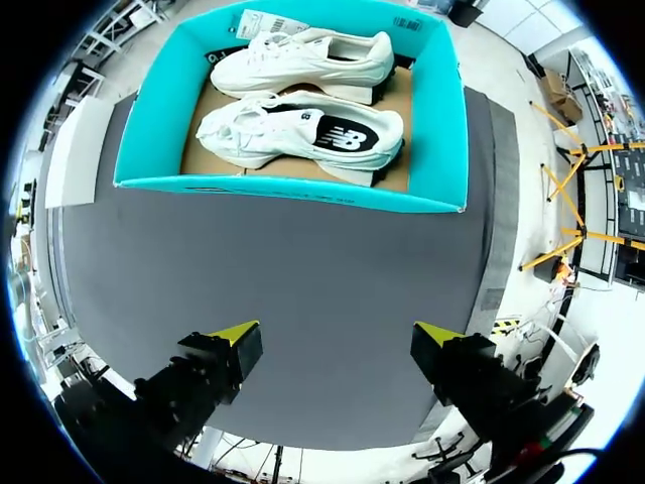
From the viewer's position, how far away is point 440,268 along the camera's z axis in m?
0.334

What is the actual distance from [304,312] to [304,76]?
0.362m

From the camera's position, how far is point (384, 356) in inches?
14.13

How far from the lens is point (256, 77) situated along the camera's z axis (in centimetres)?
21.1

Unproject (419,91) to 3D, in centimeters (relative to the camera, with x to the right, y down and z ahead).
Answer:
(12.8, -24.4, 24.4)

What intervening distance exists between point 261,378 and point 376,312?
27.7 cm

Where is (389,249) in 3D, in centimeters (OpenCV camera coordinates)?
(8.1, 0.2, 32.5)

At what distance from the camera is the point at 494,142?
0.986 feet

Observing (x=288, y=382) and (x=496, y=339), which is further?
(x=496, y=339)

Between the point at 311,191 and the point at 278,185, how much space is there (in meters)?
0.034

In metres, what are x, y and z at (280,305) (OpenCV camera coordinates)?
(-0.094, 0.094, 0.334)

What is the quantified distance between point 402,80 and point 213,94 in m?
0.342

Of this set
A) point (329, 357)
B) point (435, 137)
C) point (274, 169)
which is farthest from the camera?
point (329, 357)

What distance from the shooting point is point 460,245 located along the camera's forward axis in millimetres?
329

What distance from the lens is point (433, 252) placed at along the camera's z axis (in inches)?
12.97

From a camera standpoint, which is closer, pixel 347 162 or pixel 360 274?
pixel 347 162

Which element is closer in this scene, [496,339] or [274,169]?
[274,169]

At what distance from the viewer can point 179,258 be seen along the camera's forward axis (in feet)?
1.029

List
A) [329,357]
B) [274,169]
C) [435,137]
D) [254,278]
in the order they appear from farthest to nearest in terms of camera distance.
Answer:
[329,357], [254,278], [274,169], [435,137]

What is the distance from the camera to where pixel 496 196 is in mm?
317

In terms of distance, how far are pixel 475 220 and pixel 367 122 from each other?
253 millimetres

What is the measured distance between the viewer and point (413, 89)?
0.266 m

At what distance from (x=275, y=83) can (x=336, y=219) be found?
0.768 ft
